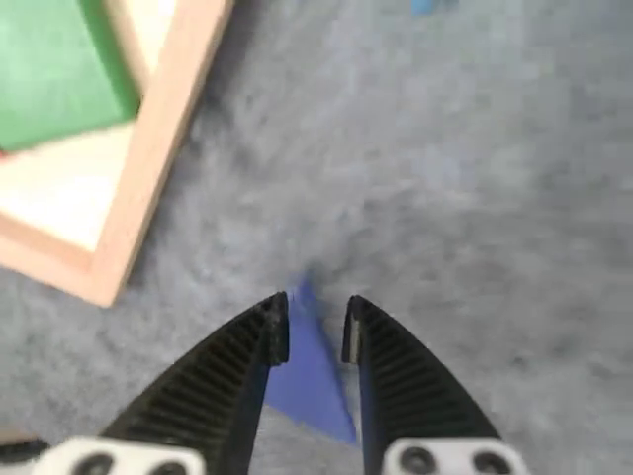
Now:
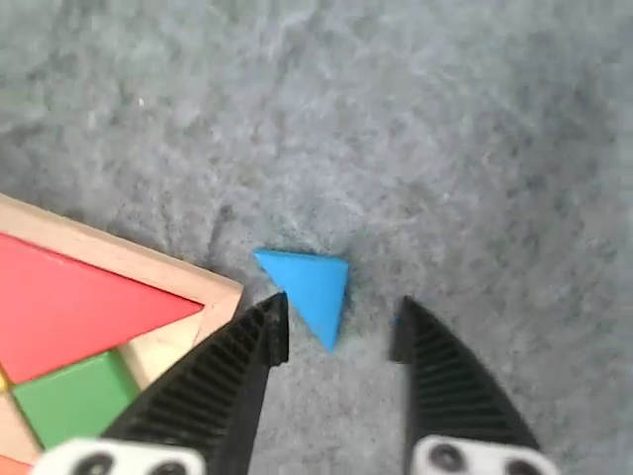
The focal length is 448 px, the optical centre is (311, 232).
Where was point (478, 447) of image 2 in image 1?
on the gripper
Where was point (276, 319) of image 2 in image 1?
on the gripper
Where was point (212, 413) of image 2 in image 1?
on the gripper
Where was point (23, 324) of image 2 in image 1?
out of view
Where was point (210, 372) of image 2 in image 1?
on the gripper
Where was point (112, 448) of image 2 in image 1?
on the gripper
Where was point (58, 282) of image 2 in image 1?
out of view
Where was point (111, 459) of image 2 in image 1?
on the gripper
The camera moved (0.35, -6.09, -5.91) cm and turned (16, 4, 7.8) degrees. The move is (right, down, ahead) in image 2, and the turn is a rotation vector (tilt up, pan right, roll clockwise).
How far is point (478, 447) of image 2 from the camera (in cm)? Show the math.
In image 1: it moves with the camera, so can't triangulate
Depth by eye ≈ 7.5 cm
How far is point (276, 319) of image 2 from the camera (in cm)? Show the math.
In image 1: it moves with the camera, so can't triangulate
Depth by eye ≈ 11.4 cm
